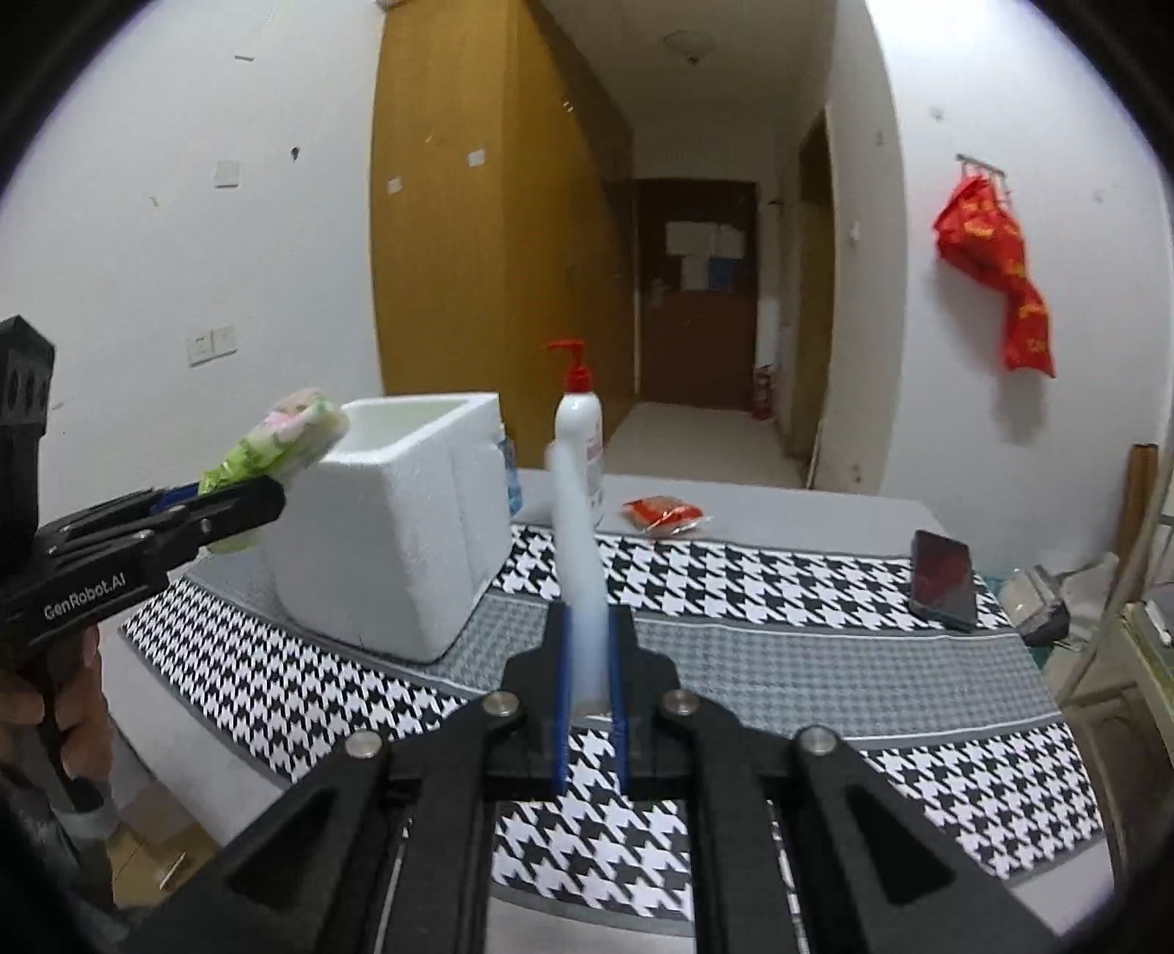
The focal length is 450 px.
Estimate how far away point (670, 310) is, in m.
3.60
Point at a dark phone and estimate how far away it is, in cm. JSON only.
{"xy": [943, 580], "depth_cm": 33.9}
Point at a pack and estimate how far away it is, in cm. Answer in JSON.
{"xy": [287, 437], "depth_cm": 14.5}
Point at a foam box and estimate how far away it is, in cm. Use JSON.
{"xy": [397, 514], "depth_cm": 25.3}
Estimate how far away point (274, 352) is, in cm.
111.2
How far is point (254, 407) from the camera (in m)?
1.08
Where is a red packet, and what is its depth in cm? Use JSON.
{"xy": [665, 514], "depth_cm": 47.3}
